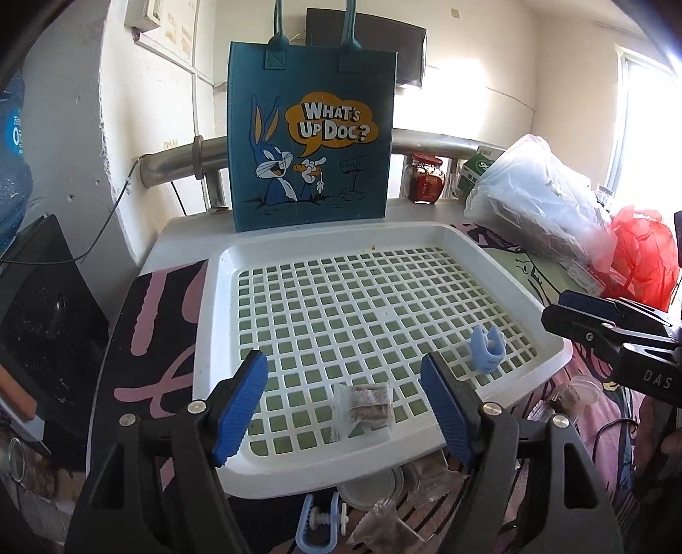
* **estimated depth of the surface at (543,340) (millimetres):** 204
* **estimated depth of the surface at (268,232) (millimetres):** 381
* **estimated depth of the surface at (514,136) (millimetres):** 1646
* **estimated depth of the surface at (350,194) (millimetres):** 414
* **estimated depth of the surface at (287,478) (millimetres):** 104
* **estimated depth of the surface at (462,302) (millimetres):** 256
